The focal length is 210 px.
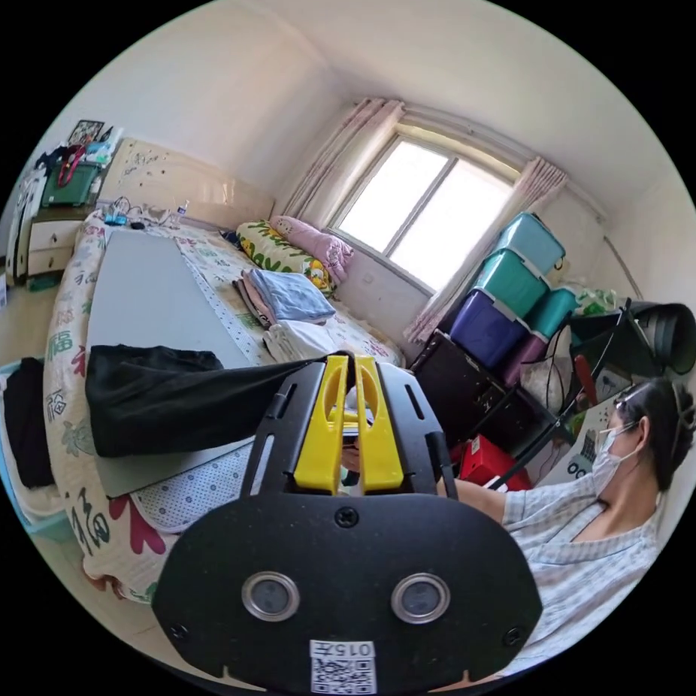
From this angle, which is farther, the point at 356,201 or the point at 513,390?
the point at 356,201

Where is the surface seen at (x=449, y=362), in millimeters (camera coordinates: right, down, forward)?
(664, 94, 1285)

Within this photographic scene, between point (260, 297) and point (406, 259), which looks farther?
point (406, 259)

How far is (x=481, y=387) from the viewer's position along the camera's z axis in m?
1.204

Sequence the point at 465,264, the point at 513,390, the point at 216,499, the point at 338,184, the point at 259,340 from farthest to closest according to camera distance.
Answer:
the point at 338,184 > the point at 465,264 > the point at 513,390 > the point at 259,340 > the point at 216,499

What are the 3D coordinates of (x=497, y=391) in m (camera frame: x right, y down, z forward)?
(0.974, 0.277, 1.142)

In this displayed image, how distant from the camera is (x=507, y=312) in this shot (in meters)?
1.113

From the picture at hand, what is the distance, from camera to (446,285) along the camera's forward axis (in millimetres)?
1685

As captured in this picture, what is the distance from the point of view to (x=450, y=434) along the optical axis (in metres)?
1.293

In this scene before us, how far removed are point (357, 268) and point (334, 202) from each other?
944mm

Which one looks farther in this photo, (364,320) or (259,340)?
(364,320)

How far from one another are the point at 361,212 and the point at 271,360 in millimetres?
2379

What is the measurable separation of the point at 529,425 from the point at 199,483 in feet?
5.704

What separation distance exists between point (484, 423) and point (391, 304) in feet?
4.700

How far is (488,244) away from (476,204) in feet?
2.398

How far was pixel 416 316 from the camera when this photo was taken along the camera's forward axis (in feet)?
6.667

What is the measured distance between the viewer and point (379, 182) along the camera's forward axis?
2168mm

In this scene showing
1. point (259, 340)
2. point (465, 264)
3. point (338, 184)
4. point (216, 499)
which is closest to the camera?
point (216, 499)

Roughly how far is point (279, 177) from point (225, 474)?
327.9 centimetres

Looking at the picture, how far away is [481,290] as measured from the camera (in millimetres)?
1182

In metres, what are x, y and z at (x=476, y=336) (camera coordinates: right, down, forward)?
(0.855, -0.081, 1.250)

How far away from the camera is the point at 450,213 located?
74.26 inches

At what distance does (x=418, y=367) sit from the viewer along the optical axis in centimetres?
137.7
